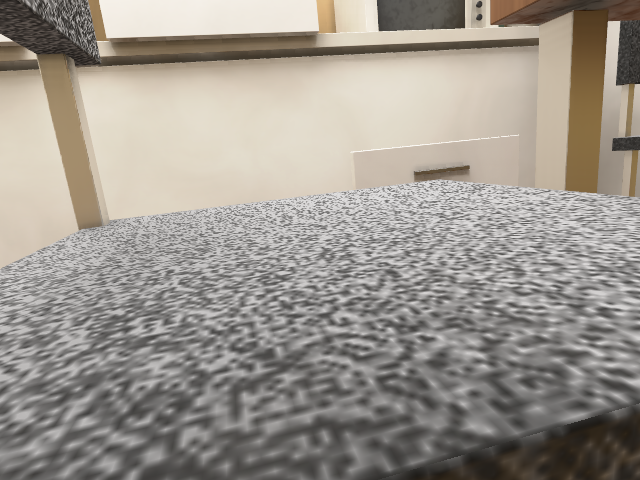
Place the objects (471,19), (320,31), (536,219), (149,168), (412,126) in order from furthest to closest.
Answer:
(320,31)
(471,19)
(412,126)
(149,168)
(536,219)

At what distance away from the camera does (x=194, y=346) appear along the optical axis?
0.124 m

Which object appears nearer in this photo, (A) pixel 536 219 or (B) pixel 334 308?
(B) pixel 334 308

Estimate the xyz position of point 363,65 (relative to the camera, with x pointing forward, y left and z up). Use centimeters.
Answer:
(142.3, -16.0, 64.2)

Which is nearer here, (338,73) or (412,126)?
(338,73)

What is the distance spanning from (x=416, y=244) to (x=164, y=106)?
4.265 ft

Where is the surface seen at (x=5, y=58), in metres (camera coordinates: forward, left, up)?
(1.145, 0.931, 0.537)

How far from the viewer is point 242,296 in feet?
0.542

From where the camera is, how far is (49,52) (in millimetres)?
376

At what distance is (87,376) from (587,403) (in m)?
0.128

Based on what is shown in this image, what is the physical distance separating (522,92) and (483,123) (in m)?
0.213

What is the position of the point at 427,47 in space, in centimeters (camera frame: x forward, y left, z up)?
(150.2, -41.7, 74.7)

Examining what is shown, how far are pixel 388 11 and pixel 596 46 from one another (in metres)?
1.292

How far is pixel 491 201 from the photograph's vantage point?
335mm

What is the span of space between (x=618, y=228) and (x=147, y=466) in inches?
9.64

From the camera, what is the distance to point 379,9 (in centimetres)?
157.4

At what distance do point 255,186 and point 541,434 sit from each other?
1.391m

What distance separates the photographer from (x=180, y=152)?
133.5cm

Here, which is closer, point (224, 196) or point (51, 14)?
point (51, 14)

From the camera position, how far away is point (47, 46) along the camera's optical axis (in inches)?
14.09

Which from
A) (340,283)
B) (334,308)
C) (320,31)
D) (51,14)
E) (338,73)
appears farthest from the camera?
(320,31)

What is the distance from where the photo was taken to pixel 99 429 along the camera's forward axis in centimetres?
8.9

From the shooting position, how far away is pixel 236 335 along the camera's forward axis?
0.424 feet
